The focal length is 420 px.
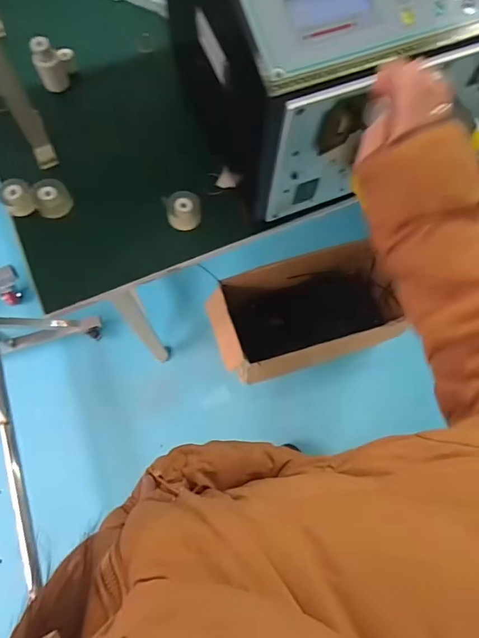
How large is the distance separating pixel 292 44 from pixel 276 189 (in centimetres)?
18.6

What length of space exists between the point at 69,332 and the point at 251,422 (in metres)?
0.652

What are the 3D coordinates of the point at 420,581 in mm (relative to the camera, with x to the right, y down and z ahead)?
(73, 107, 170)

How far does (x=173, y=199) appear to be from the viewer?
690mm

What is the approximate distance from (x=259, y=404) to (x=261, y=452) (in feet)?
3.329

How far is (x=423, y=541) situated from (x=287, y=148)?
1.554 ft

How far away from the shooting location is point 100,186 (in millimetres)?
831

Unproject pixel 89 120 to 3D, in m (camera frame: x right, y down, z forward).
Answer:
(-0.290, -0.383, 0.812)

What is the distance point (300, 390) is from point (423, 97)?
1.046m

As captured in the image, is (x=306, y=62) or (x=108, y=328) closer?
(x=306, y=62)

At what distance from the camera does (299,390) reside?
1323mm

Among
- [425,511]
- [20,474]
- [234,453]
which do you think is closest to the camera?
[425,511]

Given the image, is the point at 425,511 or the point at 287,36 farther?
the point at 287,36

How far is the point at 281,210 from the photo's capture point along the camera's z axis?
2.208 feet

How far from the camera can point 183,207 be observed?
684 millimetres

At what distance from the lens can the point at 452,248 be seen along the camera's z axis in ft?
1.113

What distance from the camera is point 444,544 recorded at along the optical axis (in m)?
0.184

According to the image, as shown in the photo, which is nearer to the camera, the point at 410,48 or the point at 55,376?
the point at 410,48

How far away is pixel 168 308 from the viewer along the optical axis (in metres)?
1.428

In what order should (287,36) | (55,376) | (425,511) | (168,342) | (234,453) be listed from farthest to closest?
(168,342) → (55,376) → (287,36) → (234,453) → (425,511)

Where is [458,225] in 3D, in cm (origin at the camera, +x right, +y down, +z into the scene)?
(17.3, -7.4, 33.2)

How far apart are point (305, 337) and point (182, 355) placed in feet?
1.411

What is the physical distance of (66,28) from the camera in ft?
2.582
